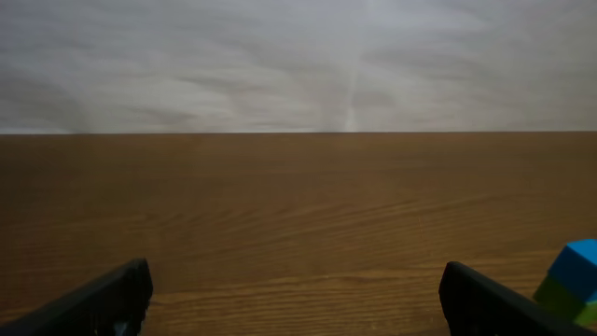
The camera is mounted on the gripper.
Checking the blue cube @ (576, 267) against the surface at (534, 161), the farther from the camera turns out to be the surface at (534, 161).
Measured from the camera, the surface at (474, 62) is 64.7 cm away.
The distance from the camera to the surface at (193, 30) comes out to 52.7 cm.
